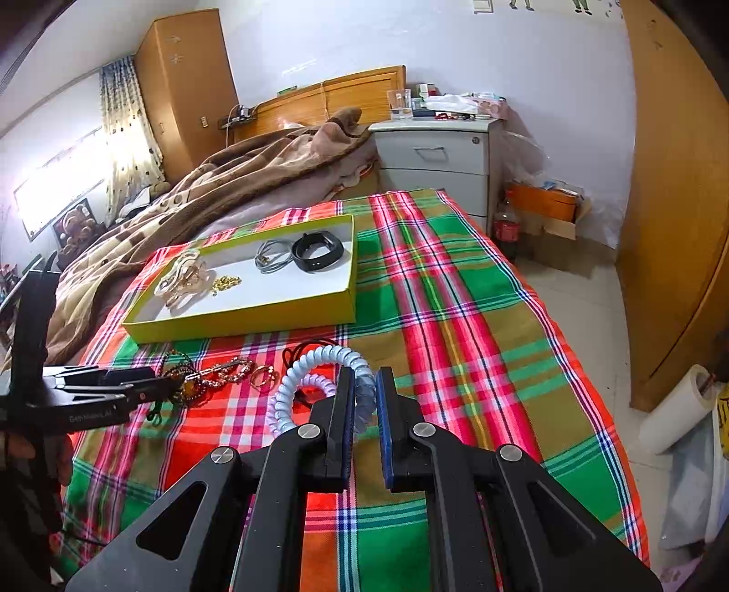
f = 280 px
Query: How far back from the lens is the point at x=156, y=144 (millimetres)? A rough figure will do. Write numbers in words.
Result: one thousand six hundred eighty-eight millimetres
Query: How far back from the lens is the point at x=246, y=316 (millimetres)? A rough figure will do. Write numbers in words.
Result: two hundred twenty-two millimetres
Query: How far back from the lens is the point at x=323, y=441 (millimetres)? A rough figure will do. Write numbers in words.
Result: seventy-five millimetres
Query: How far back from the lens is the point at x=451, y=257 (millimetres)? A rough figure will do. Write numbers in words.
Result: two hundred seventy-two millimetres
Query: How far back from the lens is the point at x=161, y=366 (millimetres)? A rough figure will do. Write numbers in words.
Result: two hundred twenty-five millimetres
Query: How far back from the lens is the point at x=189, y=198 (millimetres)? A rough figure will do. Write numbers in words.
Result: nine hundred sixty-four millimetres
